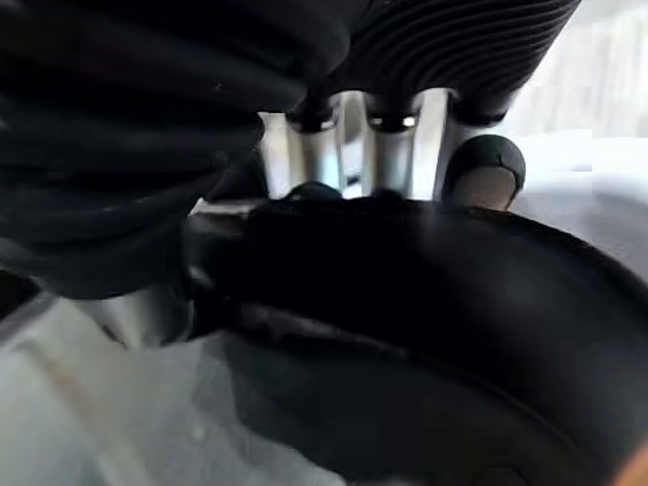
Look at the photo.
distance camera to pixel <44, 449> ... 0.149 m
pixel <644, 452> camera depth ... 0.051 m
range to pixel <32, 482> ... 0.140 m
distance camera to pixel <450, 389> ... 0.066 m
